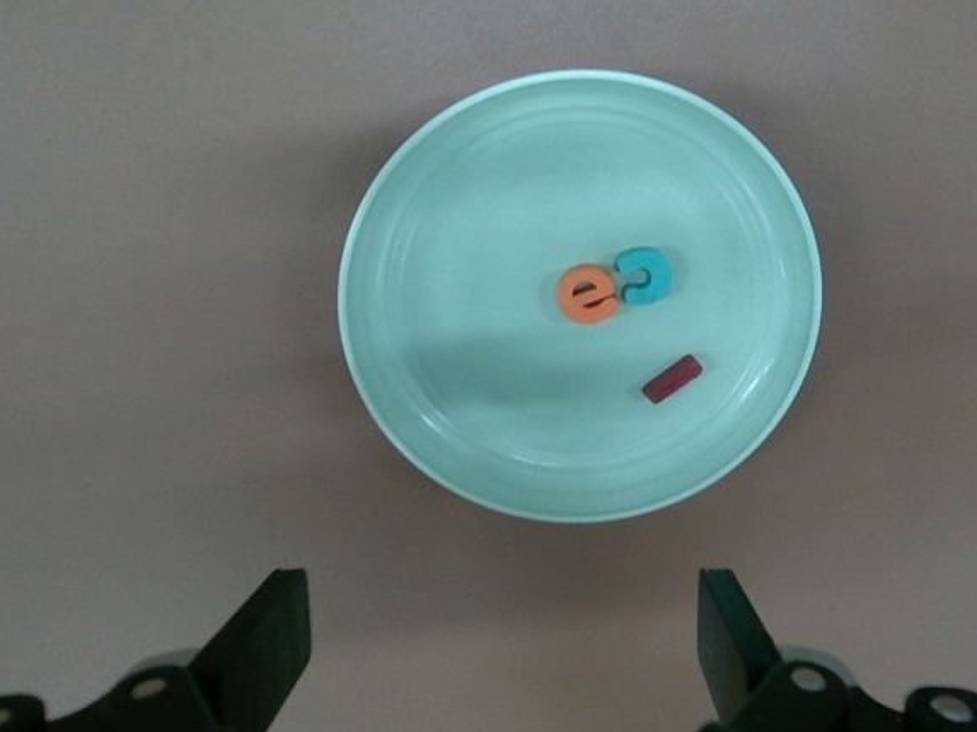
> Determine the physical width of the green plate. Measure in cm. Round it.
19
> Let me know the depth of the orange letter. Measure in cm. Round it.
28
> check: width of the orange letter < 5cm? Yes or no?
Yes
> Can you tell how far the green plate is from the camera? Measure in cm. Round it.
27
